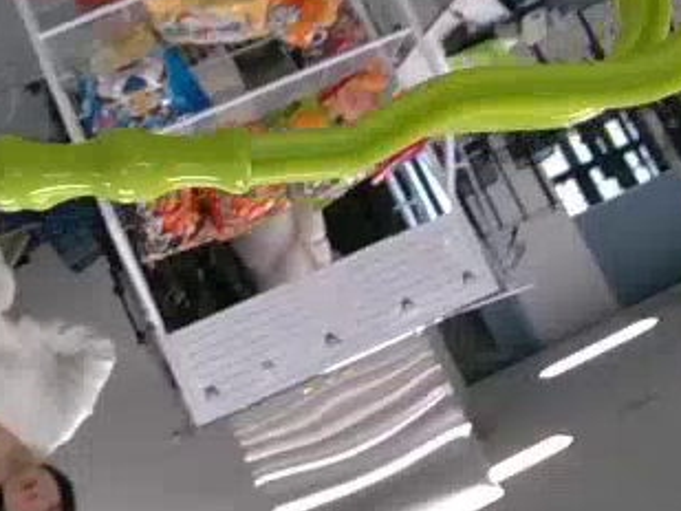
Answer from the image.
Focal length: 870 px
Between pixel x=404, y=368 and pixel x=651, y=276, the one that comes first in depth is pixel x=404, y=368.
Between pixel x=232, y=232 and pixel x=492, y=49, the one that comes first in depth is pixel x=232, y=232.
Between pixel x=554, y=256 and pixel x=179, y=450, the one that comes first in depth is pixel x=179, y=450.
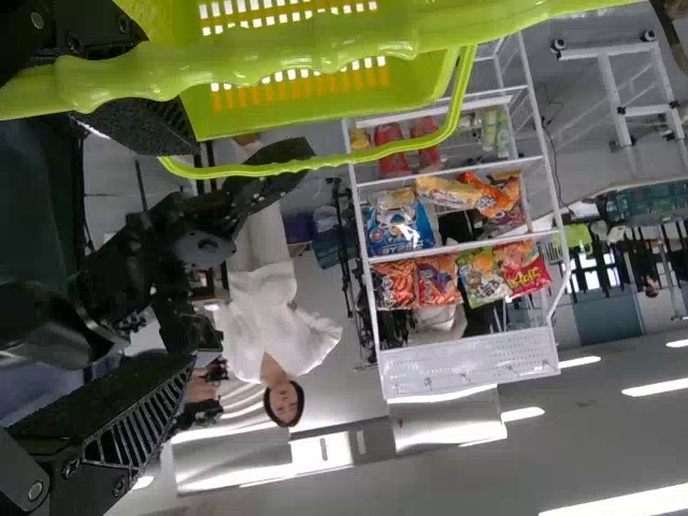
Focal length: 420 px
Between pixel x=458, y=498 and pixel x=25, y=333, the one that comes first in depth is pixel x=25, y=333.
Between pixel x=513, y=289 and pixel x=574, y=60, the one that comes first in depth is pixel x=513, y=289.
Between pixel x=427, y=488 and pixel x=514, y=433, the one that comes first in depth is pixel x=427, y=488.
